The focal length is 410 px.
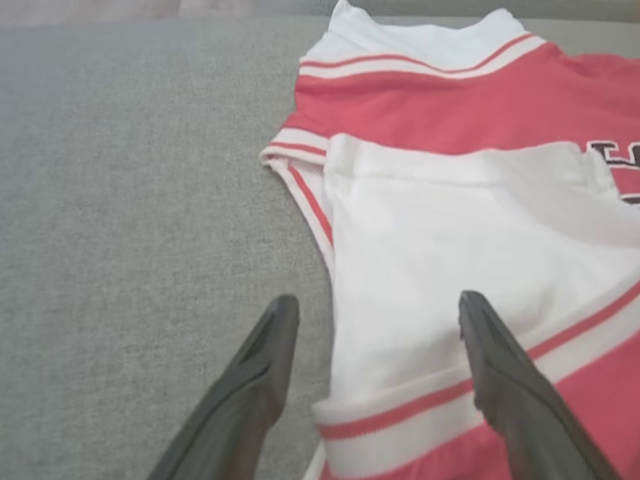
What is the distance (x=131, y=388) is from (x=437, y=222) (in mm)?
116

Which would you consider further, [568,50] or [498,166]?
[568,50]

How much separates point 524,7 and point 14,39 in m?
0.568

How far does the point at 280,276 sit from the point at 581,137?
0.168 metres

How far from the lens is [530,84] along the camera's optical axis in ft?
0.737

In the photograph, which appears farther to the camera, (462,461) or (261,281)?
(261,281)

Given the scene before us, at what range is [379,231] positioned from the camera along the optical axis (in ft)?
0.493

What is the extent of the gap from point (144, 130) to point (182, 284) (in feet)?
0.322

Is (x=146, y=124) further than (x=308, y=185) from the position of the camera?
Yes

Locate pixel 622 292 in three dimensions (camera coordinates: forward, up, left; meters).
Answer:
(0.125, -0.018, -0.103)

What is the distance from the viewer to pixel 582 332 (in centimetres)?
11.8

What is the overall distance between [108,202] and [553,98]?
0.227 metres

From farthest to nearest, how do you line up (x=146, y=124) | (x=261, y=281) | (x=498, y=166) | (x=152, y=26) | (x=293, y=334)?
1. (x=152, y=26)
2. (x=146, y=124)
3. (x=498, y=166)
4. (x=261, y=281)
5. (x=293, y=334)

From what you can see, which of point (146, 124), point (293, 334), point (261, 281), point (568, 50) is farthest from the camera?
point (568, 50)

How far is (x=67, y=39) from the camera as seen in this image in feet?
0.994

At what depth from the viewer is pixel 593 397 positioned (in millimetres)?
108

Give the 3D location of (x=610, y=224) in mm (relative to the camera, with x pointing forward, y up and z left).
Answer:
(142, 7, -110)

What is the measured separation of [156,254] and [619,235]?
172mm

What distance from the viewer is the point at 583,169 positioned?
0.162 m

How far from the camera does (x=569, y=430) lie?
6.0 cm

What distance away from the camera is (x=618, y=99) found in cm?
21.4

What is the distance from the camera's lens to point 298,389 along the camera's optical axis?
122 mm

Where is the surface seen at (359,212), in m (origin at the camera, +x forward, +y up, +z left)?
(0.157, 0.011, -0.015)
